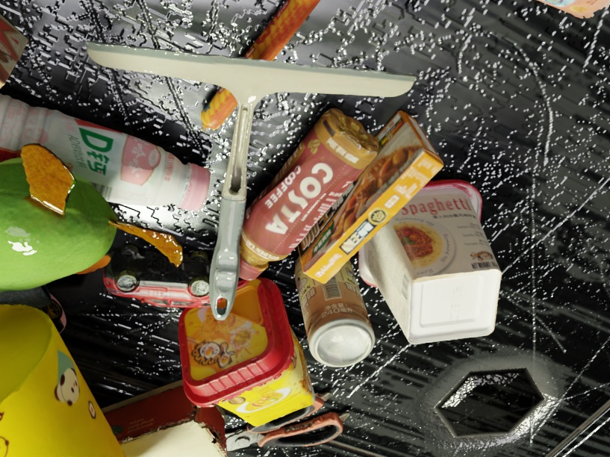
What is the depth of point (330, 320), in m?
0.615
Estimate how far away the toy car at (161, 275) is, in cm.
65.9
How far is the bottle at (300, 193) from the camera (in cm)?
61.6
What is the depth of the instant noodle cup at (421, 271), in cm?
62.0
